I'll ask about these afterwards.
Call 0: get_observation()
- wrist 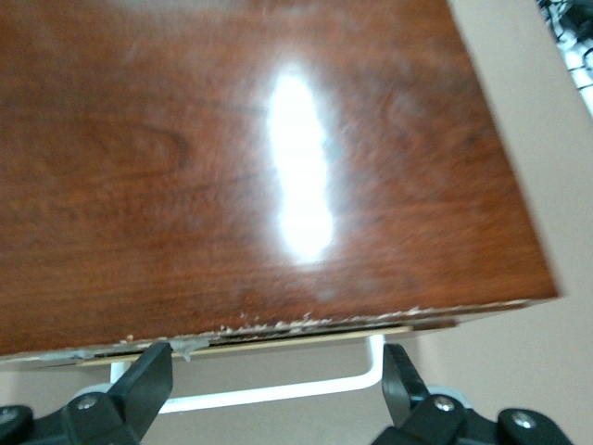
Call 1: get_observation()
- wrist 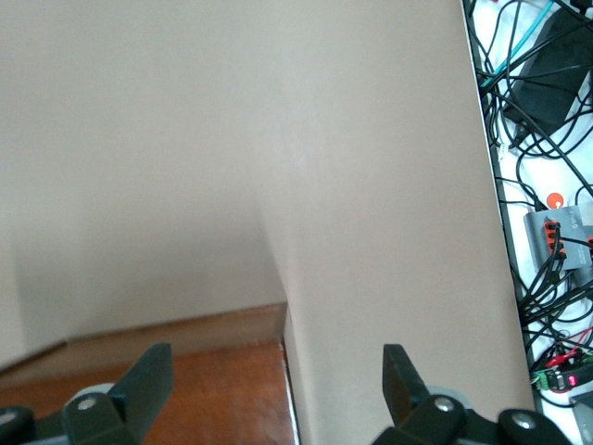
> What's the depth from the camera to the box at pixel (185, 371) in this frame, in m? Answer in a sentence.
The box at pixel (185, 371) has a depth from the camera of 0.338 m.
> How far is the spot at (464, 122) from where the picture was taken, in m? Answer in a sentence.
Along the camera's viewing axis, the spot at (464, 122) is 0.576 m out.
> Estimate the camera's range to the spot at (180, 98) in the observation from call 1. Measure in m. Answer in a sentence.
The estimated depth of the spot at (180, 98) in the observation from call 1 from the camera is 0.568 m.
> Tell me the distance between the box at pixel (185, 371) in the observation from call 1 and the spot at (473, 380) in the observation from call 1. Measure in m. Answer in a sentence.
The segment joining the box at pixel (185, 371) in the observation from call 1 and the spot at (473, 380) in the observation from call 1 has a length of 0.447 m.
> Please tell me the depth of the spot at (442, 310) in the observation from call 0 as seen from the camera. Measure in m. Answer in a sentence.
The camera is separated from the spot at (442, 310) in the observation from call 0 by 0.184 m.
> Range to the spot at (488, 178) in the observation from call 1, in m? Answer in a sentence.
The depth of the spot at (488, 178) in the observation from call 1 is 0.572 m.
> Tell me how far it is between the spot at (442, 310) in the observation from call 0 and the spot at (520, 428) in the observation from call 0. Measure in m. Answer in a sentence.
The straight-line distance between the spot at (442, 310) in the observation from call 0 and the spot at (520, 428) in the observation from call 0 is 0.093 m.
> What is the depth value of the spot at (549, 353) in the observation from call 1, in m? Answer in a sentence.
Looking through the camera, the spot at (549, 353) in the observation from call 1 is about 0.557 m away.
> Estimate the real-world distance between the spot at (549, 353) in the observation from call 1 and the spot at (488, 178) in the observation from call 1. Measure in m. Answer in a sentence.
A straight line from the spot at (549, 353) in the observation from call 1 to the spot at (488, 178) in the observation from call 1 would be 0.291 m long.
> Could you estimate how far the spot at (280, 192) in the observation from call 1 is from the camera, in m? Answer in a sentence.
The z-distance from the camera to the spot at (280, 192) in the observation from call 1 is 0.562 m.
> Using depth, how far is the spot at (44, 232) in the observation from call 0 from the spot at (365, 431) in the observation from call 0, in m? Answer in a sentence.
A straight line from the spot at (44, 232) in the observation from call 0 to the spot at (365, 431) in the observation from call 0 would be 0.321 m long.
